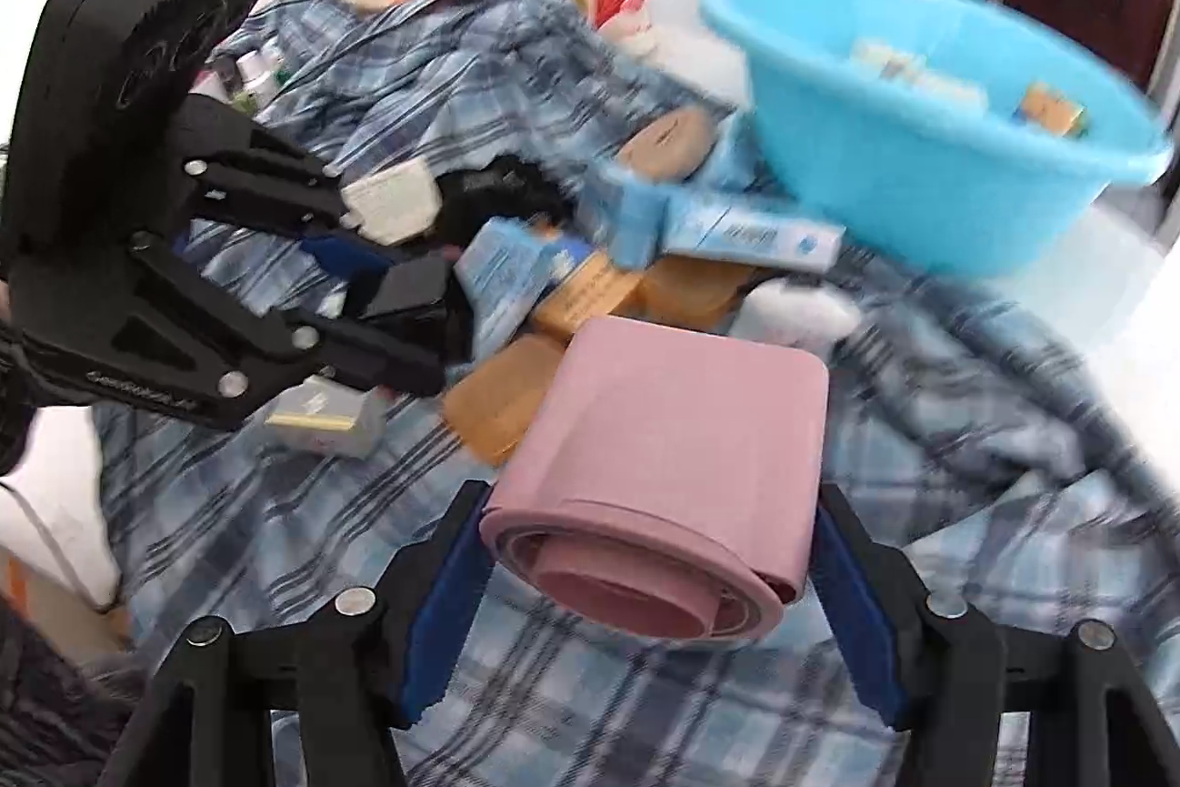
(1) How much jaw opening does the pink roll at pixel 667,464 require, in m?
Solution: approx. 0.059 metres
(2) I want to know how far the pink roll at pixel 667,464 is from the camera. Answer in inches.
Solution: approx. 3.8 inches
